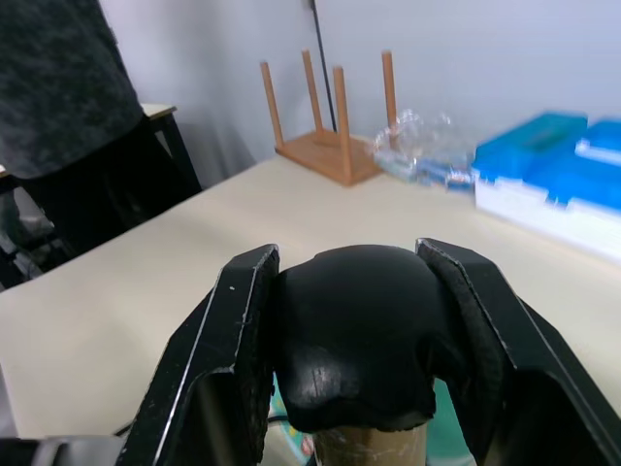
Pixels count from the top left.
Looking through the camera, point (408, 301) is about 7 centimetres away.
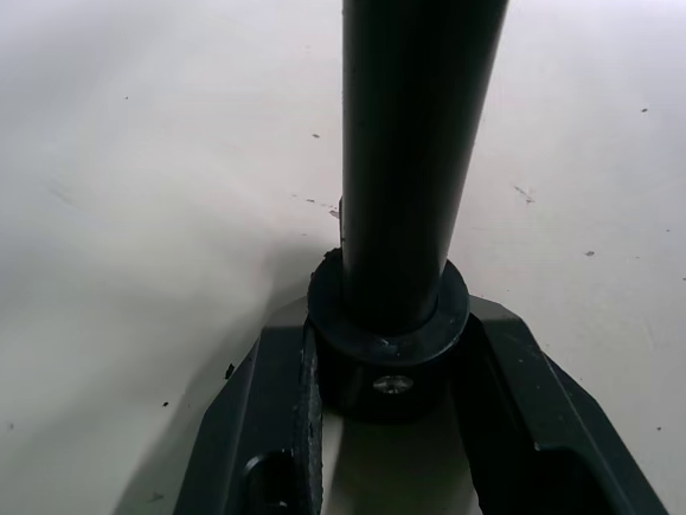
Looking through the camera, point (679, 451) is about 9 centimetres away.
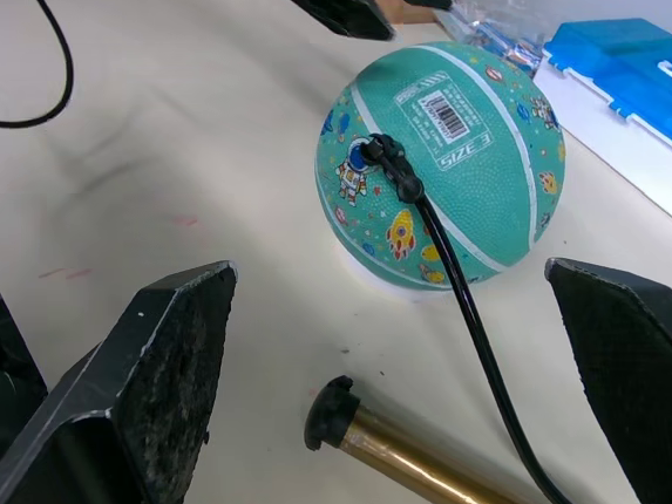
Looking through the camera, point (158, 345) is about 7 centimetres away.
